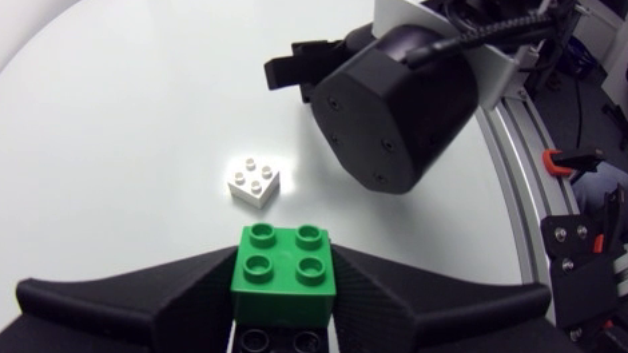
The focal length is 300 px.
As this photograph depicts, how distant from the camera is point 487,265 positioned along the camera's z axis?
233 millimetres

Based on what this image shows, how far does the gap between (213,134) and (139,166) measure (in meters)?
0.080

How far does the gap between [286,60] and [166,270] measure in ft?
0.535

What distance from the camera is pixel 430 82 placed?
0.417 ft

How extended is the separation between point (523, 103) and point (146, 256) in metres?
0.435

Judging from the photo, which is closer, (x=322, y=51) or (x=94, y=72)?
(x=322, y=51)

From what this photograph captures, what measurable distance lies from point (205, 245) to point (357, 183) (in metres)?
0.139

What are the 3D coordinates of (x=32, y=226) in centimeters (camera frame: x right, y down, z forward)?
(-28.6, 5.5, 20.8)

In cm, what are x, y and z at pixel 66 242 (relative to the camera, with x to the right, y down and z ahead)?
(-22.8, 6.4, 20.8)

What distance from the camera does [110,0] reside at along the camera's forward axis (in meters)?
0.474

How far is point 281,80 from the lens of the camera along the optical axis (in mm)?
196

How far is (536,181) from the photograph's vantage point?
244mm

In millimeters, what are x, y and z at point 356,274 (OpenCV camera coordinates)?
(12, 26, 77)

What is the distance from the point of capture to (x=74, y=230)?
0.215 meters

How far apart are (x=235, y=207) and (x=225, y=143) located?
0.070 metres

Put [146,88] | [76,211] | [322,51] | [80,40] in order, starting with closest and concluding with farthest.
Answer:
[322,51] → [76,211] → [146,88] → [80,40]

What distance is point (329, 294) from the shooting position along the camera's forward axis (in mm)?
88

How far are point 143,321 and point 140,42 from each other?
1.538 feet

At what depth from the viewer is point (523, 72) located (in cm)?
29.1

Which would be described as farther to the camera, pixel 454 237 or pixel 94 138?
pixel 94 138

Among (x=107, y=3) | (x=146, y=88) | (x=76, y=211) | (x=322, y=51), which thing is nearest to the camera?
(x=322, y=51)

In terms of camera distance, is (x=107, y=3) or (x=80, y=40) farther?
(x=107, y=3)

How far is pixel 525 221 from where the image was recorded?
0.238 meters
